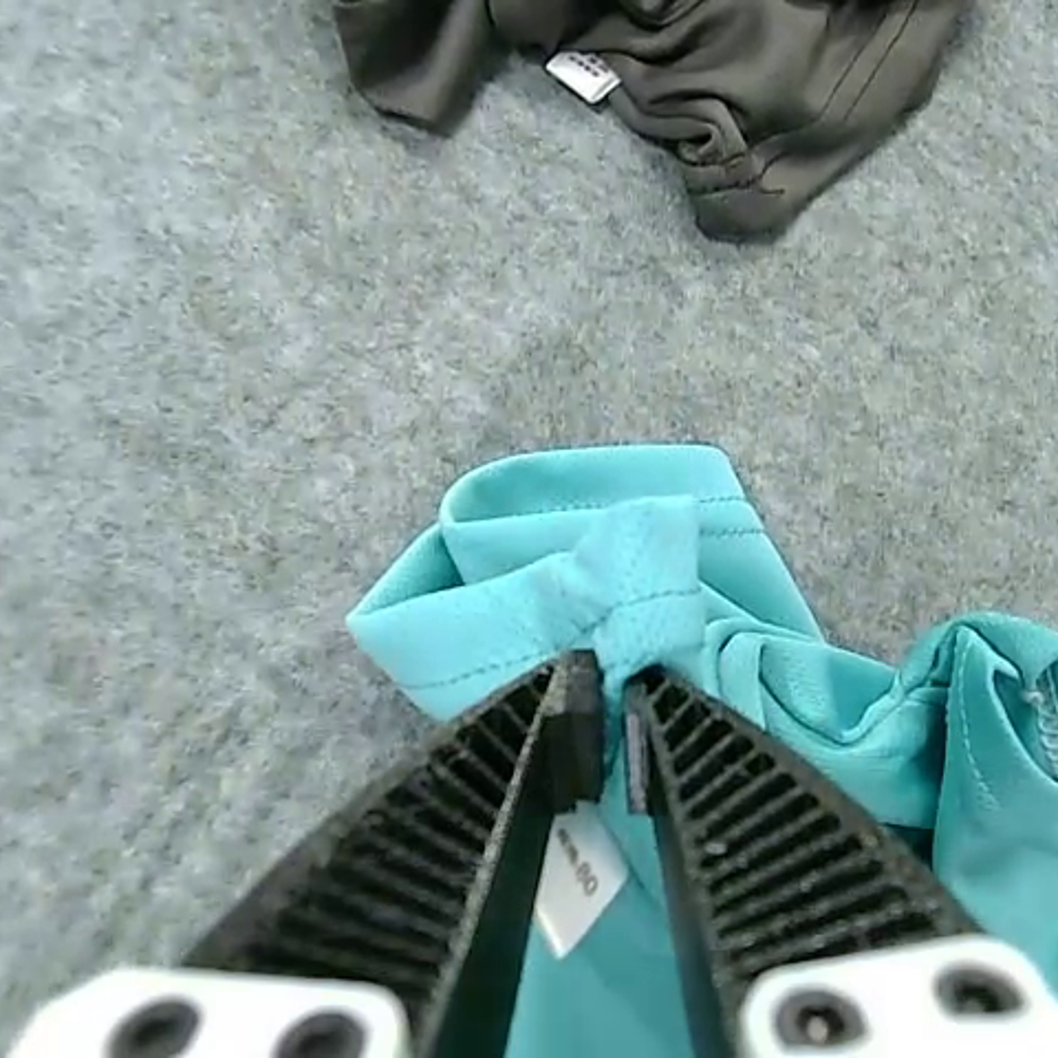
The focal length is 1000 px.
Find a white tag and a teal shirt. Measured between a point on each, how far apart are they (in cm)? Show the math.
White tag: pixel (583, 71), depth ≈ 25.5 cm
Teal shirt: pixel (662, 589), depth ≈ 14.2 cm
Difference in the image plane ≈ 12.5 cm
Depth difference = 25.5 - 14.2 = 11.3 cm
Total distance = √(difference in the image plane² + depth difference²) = √(12.5² + 11.3²) = 16.9 cm
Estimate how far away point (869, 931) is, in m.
0.08
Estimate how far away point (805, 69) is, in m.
0.26
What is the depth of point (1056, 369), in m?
0.28
